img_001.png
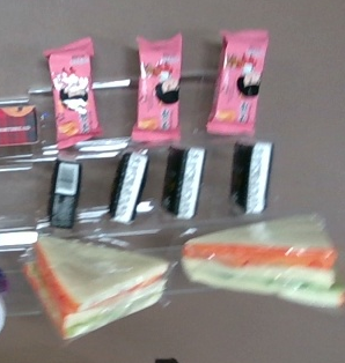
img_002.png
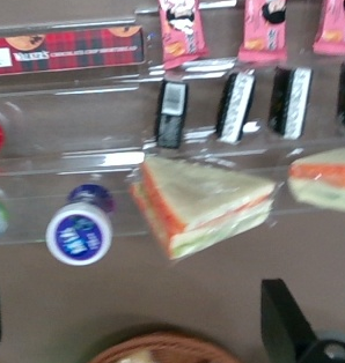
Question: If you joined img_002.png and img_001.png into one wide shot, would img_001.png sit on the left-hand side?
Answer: No.

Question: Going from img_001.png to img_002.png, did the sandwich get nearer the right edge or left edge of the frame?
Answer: Right edge.

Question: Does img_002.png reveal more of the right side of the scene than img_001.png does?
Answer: No.

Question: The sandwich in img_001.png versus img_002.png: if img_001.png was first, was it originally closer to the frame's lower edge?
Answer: Yes.

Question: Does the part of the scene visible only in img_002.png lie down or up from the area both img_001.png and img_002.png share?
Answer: Down.

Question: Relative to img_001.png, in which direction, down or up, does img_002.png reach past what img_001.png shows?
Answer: Down.

